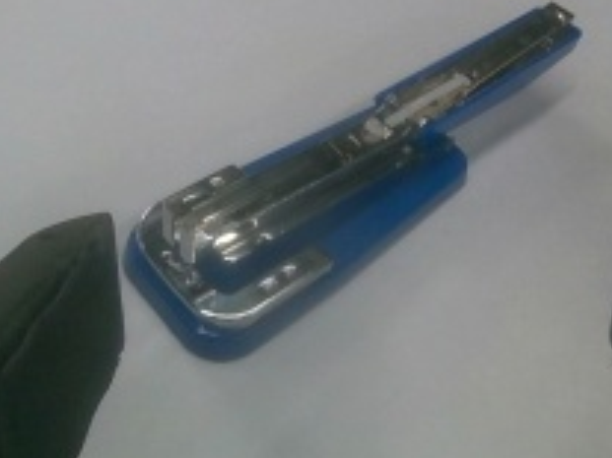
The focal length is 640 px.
Q1. What is the depth value of the spot at pixel column 329, row 382? Reply in plain English.
A1. The camera is separated from the spot at pixel column 329, row 382 by 20.0 centimetres.

Q2. So how far away from us is the blue stapler located at column 350, row 199 in this picture? Reply in plain English.
A2. The blue stapler located at column 350, row 199 appears at a camera distance of 22.1 centimetres.

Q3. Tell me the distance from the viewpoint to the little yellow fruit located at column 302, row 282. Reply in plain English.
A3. I can't find the little yellow fruit in this picture.

Q4. Give me the range from the camera to the spot at pixel column 81, row 273. Reply in plain English.
A4. The spot at pixel column 81, row 273 appears at a camera distance of 8.2 centimetres.

